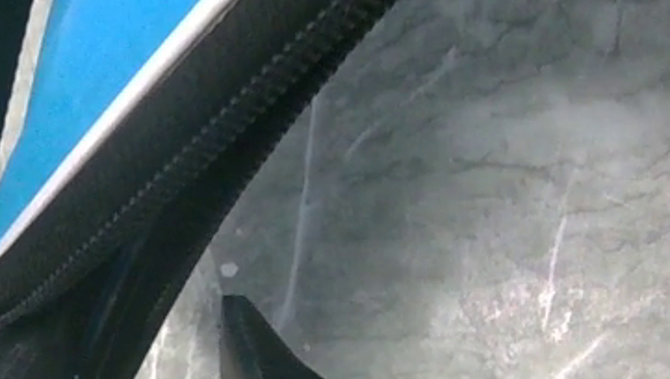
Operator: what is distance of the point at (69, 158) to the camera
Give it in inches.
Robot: Approximately 3.9 in.
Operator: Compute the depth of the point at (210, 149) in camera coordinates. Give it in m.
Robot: Approximately 0.096 m.
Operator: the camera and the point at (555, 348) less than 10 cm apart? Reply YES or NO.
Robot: NO.
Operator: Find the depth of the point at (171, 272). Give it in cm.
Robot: Approximately 12.5 cm.
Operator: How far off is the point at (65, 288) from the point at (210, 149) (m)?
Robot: Approximately 0.036 m.
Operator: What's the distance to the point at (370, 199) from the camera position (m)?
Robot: Approximately 0.243 m.
